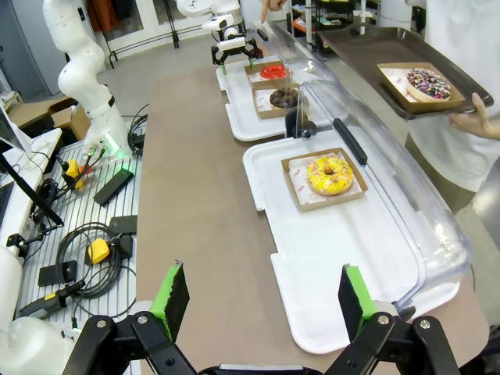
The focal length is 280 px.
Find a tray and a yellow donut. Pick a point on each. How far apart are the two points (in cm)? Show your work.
Tray: at (373, 241), depth ≈ 48.0 cm
Yellow donut: at (329, 173), depth ≈ 57.0 cm
Gap across the image ≈ 14.3 cm
Depth gap = 57.0 - 48.0 = 9.0 cm
Distance = √(gap across the image² + depth gap²) = √(14.3² + 9.0²) = 16.9 cm
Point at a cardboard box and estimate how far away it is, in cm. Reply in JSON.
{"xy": [344, 197], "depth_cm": 53.1}
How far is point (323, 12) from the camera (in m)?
2.651
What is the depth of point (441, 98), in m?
0.405
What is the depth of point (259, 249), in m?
0.511
